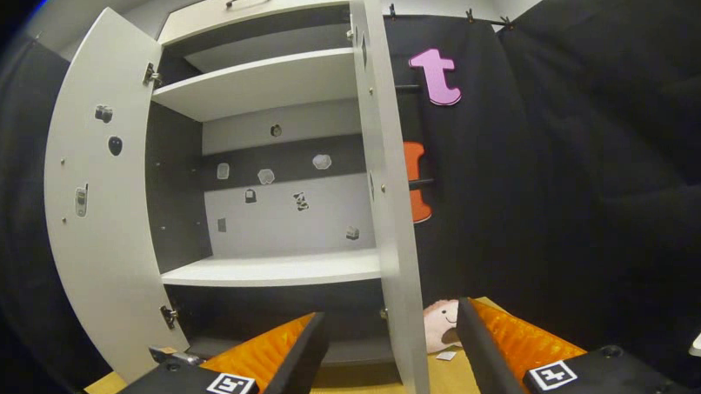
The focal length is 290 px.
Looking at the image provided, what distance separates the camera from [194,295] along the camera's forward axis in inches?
23.81

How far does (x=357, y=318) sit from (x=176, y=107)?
0.77 metres

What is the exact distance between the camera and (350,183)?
779mm

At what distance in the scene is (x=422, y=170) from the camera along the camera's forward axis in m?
0.92

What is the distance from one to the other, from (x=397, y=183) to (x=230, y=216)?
2.284 ft

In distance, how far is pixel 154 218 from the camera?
19.83 inches

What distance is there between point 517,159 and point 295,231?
0.84 metres

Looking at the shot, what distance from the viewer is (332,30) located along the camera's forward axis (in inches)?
21.63

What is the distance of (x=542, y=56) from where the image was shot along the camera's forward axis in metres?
0.76

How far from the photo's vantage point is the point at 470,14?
94.9 cm

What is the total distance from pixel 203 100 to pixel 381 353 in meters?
0.76

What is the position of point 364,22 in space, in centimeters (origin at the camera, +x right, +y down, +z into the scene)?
(0.9, -19.4, 22.3)

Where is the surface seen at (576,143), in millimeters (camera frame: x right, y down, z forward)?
(771, -207, 710)

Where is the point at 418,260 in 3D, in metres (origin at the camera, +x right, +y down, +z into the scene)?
(0.234, 0.253, 0.924)

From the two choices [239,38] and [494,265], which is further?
[494,265]

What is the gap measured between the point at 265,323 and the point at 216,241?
0.31 meters

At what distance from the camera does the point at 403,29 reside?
0.95 metres

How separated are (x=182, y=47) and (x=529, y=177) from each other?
1.22 meters

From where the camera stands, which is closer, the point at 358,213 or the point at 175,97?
the point at 175,97

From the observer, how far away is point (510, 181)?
2.968 feet
